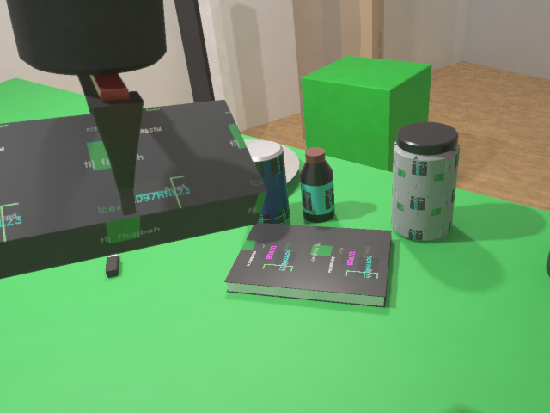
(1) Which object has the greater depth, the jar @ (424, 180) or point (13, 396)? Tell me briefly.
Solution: The jar @ (424, 180), by depth.
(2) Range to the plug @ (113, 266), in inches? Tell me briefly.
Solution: About 27.4 in from the camera.
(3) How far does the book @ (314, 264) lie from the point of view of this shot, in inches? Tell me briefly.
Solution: I'd estimate 25.4 in.
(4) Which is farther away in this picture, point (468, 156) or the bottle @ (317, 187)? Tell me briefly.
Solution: Farther: point (468, 156)
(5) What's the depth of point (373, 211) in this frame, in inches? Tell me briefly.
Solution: About 30.4 in.
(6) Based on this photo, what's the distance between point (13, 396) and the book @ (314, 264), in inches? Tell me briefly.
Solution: Just about 14.9 in.
